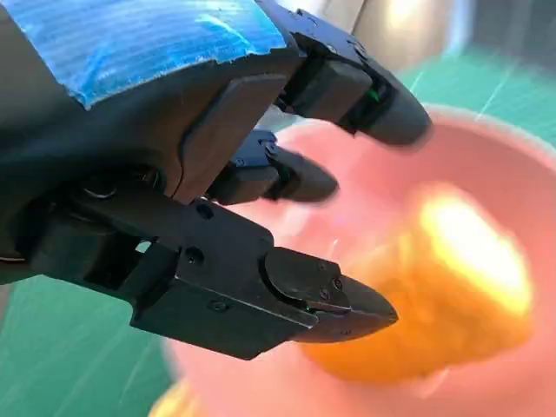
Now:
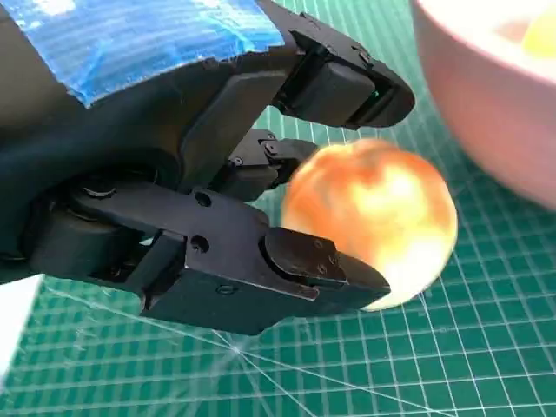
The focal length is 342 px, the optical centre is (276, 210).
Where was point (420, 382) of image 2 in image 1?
out of view
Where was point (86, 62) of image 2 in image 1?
moved
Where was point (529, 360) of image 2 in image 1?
out of view
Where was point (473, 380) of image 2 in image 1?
out of view
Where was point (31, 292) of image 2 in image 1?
out of view
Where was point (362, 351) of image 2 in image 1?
out of view
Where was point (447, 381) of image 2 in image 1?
out of view
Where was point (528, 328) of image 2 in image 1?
out of view
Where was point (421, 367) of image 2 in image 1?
out of view
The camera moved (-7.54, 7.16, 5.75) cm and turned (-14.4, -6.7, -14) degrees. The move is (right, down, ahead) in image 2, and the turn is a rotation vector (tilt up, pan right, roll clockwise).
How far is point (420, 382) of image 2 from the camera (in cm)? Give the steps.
Match in image 1: out of view, so can't triangulate
Estimated depth ≈ 13.7 cm
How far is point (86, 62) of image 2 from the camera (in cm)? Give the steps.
Match in image 1: it moved, so can't triangulate
Estimated depth ≈ 5.2 cm
